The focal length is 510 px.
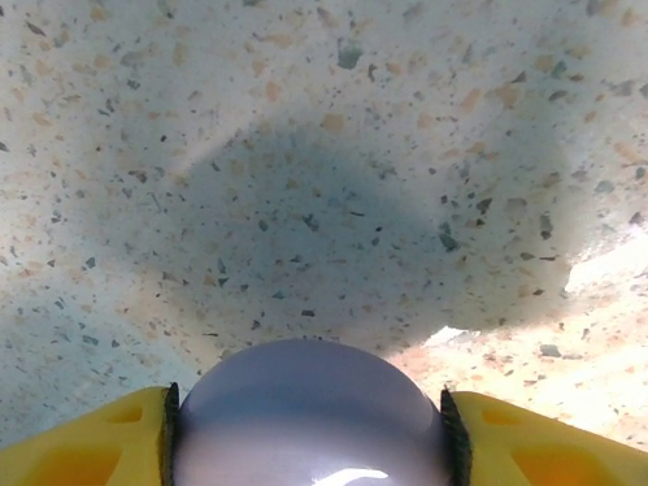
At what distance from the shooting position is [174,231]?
10.6 centimetres

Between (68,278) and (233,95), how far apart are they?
2.71 inches

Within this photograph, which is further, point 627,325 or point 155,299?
point 155,299

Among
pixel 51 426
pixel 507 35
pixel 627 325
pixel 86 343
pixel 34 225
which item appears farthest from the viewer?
pixel 51 426

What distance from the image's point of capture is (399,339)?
10.8 cm

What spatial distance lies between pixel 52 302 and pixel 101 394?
1.37 inches

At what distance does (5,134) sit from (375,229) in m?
0.078

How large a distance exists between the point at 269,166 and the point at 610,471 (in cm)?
6.8

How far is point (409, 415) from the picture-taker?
77 mm

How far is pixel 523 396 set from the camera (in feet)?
0.358

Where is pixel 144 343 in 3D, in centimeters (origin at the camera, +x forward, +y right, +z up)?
(12.9, -4.6, -2.6)

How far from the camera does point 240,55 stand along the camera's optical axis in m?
0.082

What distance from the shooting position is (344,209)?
0.307 feet

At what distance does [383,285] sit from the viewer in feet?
0.332

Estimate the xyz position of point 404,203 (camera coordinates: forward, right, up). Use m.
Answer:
(0.090, 0.014, 0.007)

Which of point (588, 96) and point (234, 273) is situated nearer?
point (588, 96)

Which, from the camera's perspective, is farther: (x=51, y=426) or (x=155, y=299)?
(x=51, y=426)

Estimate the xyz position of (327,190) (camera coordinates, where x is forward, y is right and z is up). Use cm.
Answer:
(9.2, 0.1, 1.0)

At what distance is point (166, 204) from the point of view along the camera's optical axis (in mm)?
103

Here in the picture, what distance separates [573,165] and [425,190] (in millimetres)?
23

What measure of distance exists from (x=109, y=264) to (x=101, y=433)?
0.170ft

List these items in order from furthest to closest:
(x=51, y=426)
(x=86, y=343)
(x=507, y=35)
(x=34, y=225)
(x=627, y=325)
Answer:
(x=51, y=426), (x=86, y=343), (x=34, y=225), (x=627, y=325), (x=507, y=35)

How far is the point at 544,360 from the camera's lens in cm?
10.3
